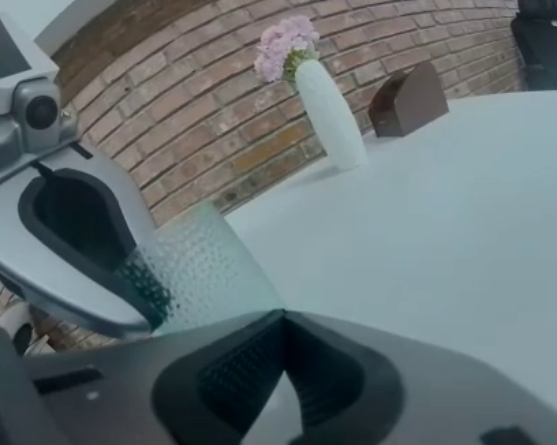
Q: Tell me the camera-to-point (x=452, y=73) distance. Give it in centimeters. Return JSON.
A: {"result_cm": 51.2}
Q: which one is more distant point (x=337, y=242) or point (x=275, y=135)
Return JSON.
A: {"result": "point (x=275, y=135)"}
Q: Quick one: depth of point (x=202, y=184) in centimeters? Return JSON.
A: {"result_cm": 52.6}
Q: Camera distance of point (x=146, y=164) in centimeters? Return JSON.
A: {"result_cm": 48.4}
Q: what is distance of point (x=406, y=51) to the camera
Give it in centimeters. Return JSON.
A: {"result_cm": 47.4}
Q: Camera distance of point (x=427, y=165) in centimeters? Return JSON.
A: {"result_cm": 22.6}
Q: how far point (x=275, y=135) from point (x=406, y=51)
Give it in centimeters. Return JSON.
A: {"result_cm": 53.4}
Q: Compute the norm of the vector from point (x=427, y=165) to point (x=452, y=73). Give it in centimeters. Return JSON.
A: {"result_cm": 72.2}
